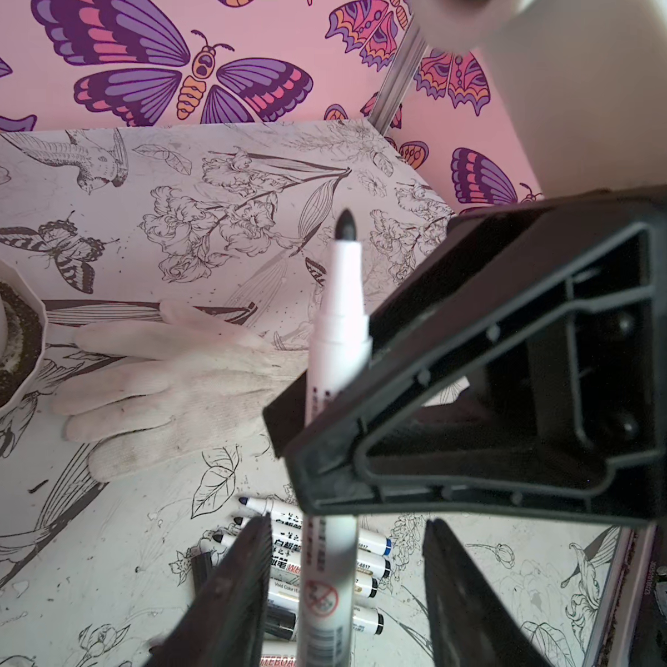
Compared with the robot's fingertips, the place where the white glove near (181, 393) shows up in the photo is higher.
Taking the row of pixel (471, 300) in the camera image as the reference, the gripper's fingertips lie below it.
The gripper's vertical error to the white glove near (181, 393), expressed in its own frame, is 10 cm down.
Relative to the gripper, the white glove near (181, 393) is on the left.
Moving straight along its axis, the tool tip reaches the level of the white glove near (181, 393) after 19 cm.
